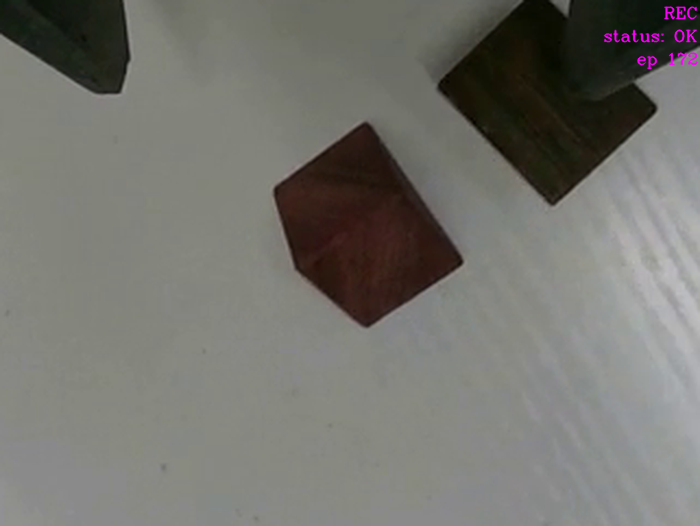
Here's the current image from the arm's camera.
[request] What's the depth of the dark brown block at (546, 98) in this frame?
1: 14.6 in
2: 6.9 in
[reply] 2
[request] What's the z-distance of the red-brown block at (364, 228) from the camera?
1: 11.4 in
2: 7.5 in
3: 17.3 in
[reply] 2
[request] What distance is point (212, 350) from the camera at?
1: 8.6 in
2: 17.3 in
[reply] 1
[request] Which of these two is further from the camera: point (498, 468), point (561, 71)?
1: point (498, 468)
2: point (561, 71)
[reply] 1
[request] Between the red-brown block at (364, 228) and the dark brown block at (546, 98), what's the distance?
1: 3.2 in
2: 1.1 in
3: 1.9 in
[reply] 3
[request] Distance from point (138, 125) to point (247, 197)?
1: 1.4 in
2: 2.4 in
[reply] 1
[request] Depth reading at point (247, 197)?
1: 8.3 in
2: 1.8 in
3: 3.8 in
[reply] 1
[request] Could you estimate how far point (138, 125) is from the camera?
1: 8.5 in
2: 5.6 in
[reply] 1
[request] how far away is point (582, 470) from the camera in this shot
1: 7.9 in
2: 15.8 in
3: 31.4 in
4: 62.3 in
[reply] 1
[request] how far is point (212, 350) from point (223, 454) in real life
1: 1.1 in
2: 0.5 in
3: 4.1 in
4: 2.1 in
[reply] 1
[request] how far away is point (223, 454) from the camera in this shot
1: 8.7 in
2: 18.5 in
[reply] 1
